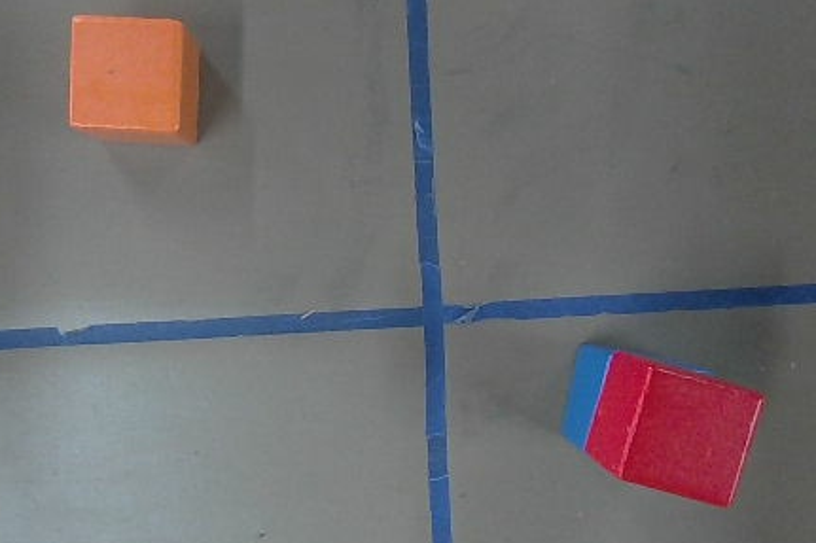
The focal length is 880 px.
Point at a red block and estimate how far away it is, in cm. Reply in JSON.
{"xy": [671, 430], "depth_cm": 35.7}
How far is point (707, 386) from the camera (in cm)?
35.4
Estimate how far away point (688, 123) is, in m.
0.437
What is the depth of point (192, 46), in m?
0.407
